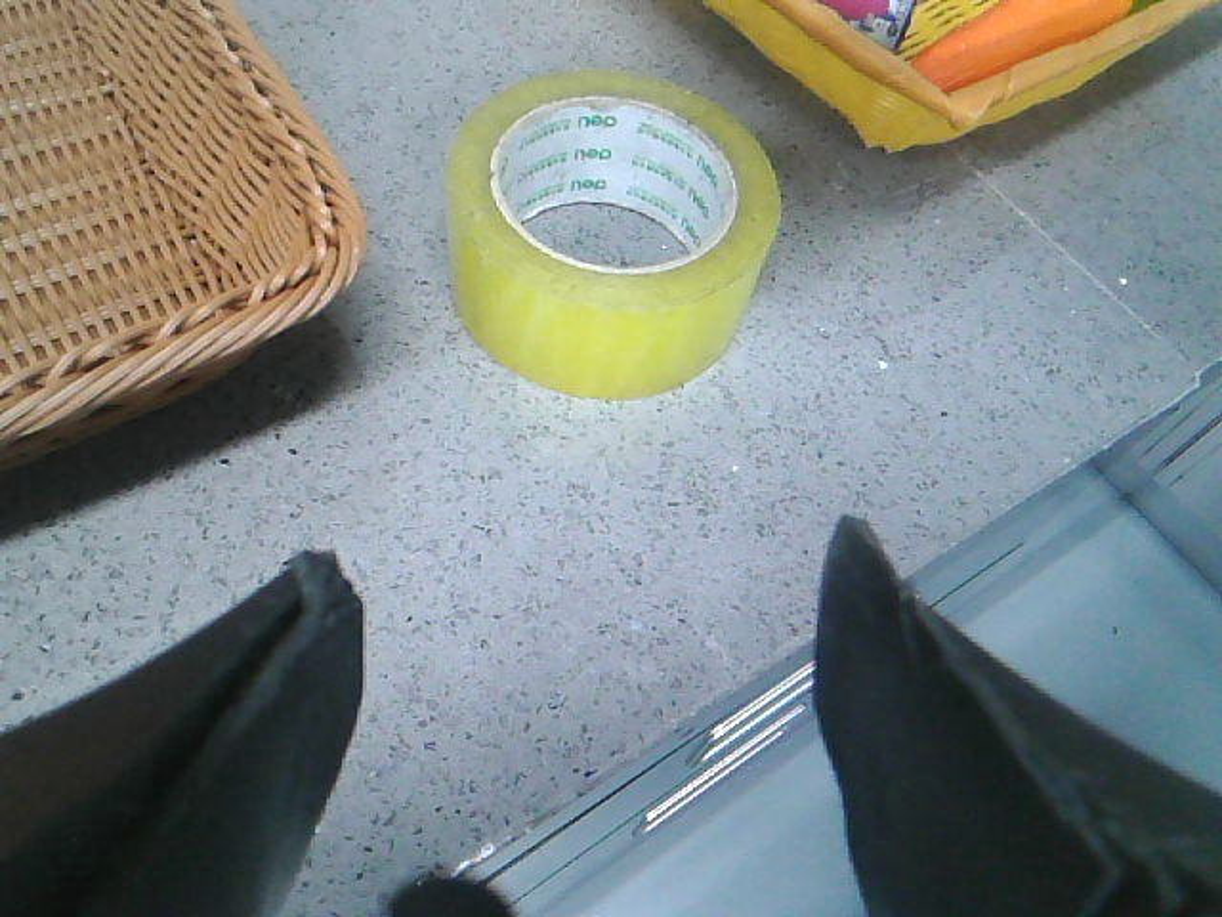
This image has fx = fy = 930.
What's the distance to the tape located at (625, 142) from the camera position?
13.6 inches.
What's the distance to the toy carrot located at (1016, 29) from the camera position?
15.6 inches.
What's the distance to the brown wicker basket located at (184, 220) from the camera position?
12.6 inches.
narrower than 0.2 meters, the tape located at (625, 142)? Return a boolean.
True
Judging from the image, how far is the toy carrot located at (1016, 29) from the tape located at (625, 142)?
7.2 inches.
